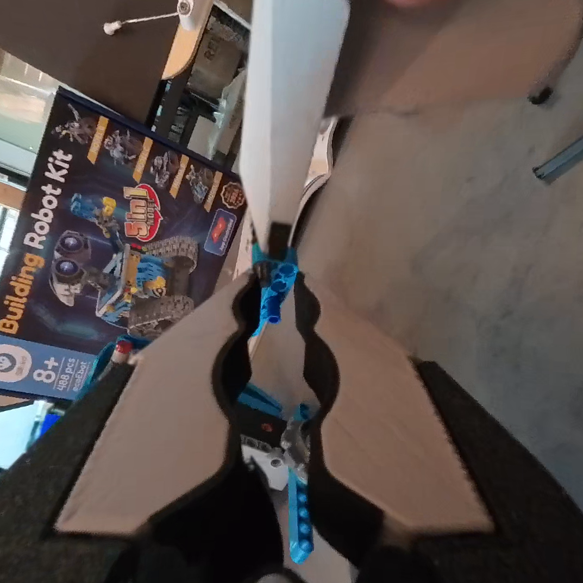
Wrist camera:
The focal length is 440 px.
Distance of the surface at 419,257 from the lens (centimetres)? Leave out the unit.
21.8
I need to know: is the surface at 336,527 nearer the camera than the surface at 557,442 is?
Yes
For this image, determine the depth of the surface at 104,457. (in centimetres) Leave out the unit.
7.1
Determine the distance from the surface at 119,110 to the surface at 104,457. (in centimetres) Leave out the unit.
50.4
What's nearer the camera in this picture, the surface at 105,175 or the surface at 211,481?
surface at 211,481
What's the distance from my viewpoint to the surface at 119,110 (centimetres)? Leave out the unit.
49.2
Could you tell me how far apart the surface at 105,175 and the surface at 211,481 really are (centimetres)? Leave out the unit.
46.8
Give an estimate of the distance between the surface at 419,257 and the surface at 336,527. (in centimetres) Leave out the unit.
16.4
